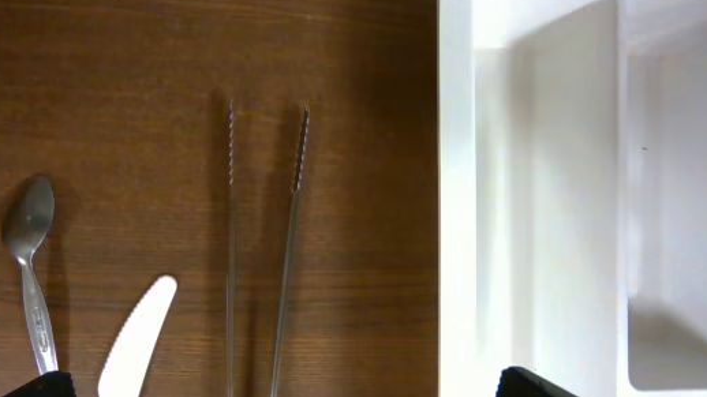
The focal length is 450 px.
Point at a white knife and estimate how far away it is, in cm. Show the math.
Location: (128, 359)
Edges: (102, 370), (143, 382)
Size in pixels = √((143 - 102)² + (382 - 370)²) = 43 px
True size ≈ 2.2 cm
Depth = focal length × true size / size in pixels = 450 × 2.2 / 43 = 23.0 cm
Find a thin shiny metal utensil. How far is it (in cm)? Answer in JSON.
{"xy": [305, 128], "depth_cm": 24.8}
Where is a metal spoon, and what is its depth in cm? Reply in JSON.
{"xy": [25, 227], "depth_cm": 23.3}
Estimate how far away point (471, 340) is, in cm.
20.2
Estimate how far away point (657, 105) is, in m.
0.26
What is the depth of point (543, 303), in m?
0.25
